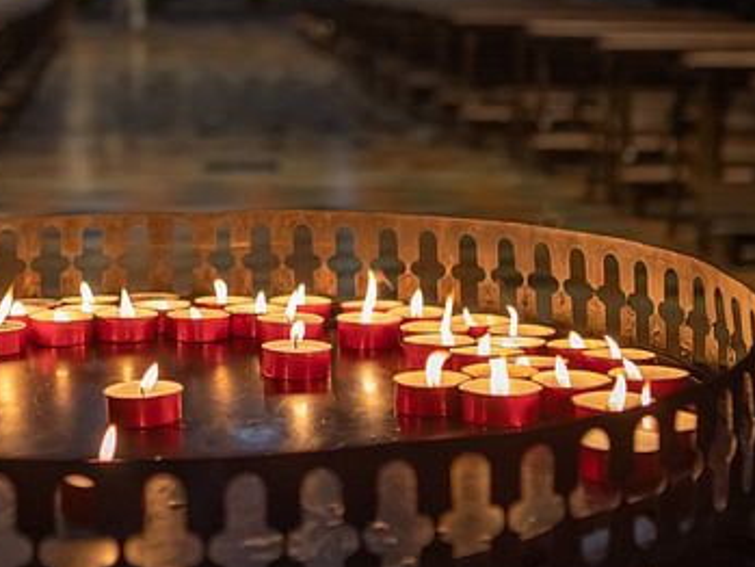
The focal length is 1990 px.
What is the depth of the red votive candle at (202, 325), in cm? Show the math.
Edge pixels: (166, 325), (230, 325)
Actual span: about 7.6 cm
Span in pixels = 230 - 166 = 64 px
Distance = focal length * actual span / span in pixels = 1990 * 7.6 / 64 = 236.3 cm
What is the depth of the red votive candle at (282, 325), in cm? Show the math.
Edge pixels: (256, 328), (324, 323)
Actual span: about 8.2 cm
Span in pixels = sqrt((324 - 256)^2 + (328 - 323)^2) = 68 px
Distance = focal length * actual span / span in pixels = 1990 * 8.2 / 68 = 240.0 cm
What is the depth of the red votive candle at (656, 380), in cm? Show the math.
Edge pixels: (610, 378), (693, 378)
Actual span: about 8.6 cm
Span in pixels = 693 - 610 = 83 px
Distance = focal length * actual span / span in pixels = 1990 * 8.6 / 83 = 206.2 cm
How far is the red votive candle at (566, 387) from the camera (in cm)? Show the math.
Edge pixels: (542, 416), (601, 371)
Actual span: about 7.4 cm
Span in pixels = sqrt((601 - 542)^2 + (416 - 371)^2) = 74 px
Distance = focal length * actual span / span in pixels = 1990 * 7.4 / 74 = 199.0 cm
